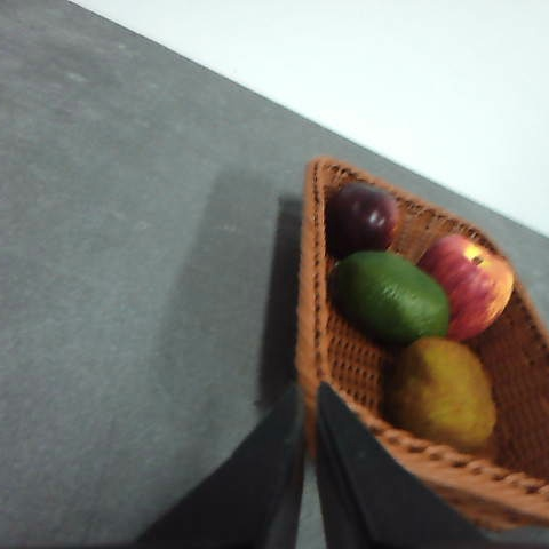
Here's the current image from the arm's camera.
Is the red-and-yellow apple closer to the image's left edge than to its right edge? no
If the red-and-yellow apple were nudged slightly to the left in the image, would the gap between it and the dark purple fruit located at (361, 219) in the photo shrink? yes
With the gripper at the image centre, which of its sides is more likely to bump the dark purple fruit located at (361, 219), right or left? right
